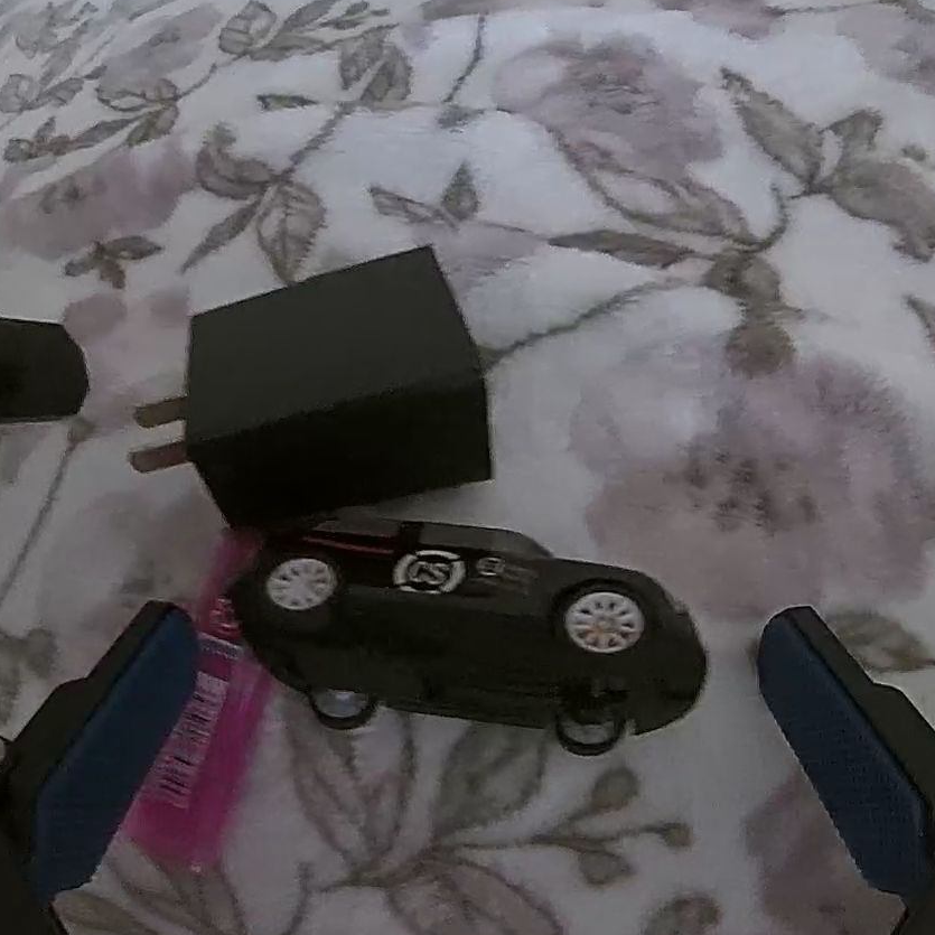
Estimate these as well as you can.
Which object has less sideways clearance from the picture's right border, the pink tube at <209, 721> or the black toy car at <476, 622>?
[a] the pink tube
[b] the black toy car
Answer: [b] the black toy car
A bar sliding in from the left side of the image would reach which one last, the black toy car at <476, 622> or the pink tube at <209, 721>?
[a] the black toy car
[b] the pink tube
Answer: [a] the black toy car
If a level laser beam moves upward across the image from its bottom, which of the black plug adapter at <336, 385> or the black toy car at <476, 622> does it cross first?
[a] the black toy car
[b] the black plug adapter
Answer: [a] the black toy car
